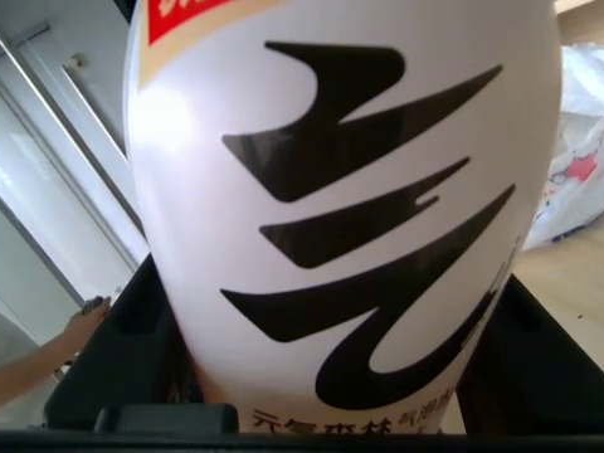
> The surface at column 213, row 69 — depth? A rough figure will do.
It's about 5 centimetres away.
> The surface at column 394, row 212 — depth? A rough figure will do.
It's about 6 centimetres away.
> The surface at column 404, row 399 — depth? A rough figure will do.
It's about 7 centimetres away.
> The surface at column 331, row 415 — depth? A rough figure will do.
It's about 7 centimetres away.
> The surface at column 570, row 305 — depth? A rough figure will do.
It's about 34 centimetres away.
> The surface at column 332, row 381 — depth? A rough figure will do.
It's about 7 centimetres away.
